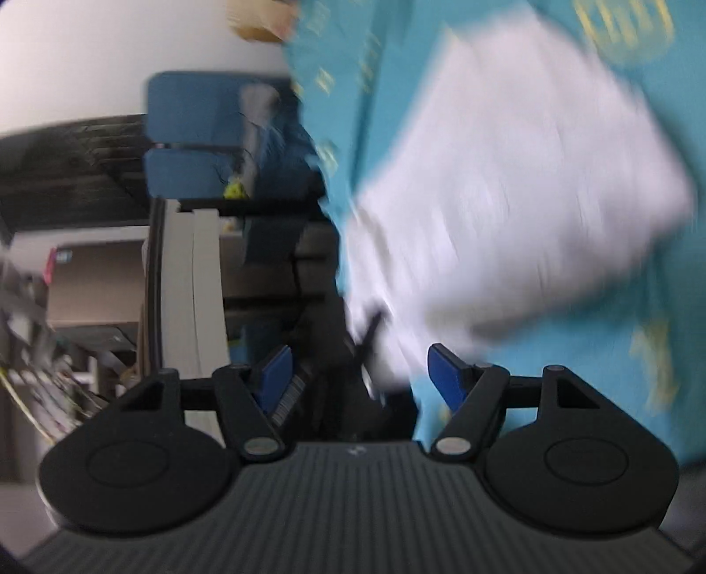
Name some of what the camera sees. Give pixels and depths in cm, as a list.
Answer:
- teal bed sheet [618, 353]: 14.4 cm

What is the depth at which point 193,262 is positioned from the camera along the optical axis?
768 millimetres

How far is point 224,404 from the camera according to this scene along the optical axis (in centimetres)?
7.2

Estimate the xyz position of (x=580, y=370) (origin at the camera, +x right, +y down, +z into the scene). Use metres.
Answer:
(0.140, 0.060, 0.168)

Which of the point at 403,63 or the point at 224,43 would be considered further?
the point at 224,43

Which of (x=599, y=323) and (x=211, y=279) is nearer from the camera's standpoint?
(x=599, y=323)

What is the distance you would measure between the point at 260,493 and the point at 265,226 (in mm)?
1281

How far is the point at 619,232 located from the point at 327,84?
0.530 m

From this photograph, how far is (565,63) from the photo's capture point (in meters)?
0.147

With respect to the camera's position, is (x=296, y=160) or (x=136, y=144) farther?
(x=136, y=144)

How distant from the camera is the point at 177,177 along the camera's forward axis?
132.9 centimetres

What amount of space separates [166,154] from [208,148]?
20.8 centimetres

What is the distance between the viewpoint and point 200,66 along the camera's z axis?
1.019m

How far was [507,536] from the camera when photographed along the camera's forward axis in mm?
33

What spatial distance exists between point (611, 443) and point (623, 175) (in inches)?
6.12

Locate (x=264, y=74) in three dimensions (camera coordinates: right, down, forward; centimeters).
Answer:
(-39.8, -84.0, 114.6)

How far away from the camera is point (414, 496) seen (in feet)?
0.145

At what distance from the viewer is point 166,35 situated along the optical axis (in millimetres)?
829
